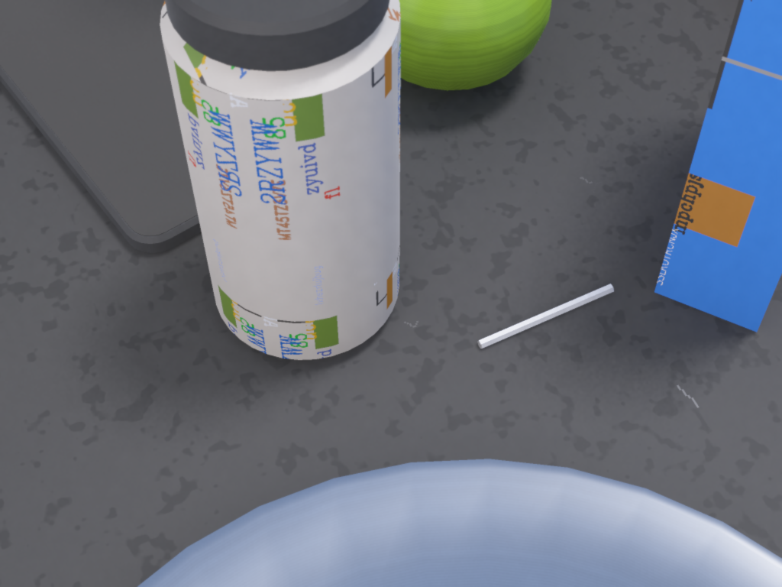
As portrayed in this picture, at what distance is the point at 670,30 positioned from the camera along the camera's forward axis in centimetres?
48.0

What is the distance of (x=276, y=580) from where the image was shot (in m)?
0.33

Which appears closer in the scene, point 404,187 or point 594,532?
point 594,532

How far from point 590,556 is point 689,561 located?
2.6 centimetres

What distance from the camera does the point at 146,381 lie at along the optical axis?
38.7 cm

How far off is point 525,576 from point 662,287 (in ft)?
0.38

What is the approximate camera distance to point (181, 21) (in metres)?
0.29

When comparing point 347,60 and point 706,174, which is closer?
point 347,60

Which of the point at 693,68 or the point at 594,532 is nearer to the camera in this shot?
the point at 594,532

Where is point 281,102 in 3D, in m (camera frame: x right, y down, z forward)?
(-0.026, -0.045, 0.293)

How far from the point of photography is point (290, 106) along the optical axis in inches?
11.59

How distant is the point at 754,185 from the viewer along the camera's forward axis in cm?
34.9

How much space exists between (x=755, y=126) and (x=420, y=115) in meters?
0.15

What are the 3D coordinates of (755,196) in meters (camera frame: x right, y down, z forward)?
(0.104, -0.028, 0.352)

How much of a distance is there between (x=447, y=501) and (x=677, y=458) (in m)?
0.08

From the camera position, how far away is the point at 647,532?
1.109 ft

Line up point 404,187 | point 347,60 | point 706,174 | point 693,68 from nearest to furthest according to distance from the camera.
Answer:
point 347,60, point 706,174, point 404,187, point 693,68

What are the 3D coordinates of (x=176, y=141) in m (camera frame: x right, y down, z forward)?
(-0.076, -0.053, 0.435)

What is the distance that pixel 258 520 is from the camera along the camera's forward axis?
0.34 meters

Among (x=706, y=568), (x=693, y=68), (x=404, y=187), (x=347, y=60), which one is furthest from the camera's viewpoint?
(x=693, y=68)

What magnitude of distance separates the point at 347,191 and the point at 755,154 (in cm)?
11.3

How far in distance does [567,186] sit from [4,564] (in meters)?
0.22

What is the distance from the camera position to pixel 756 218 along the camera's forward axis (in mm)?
359
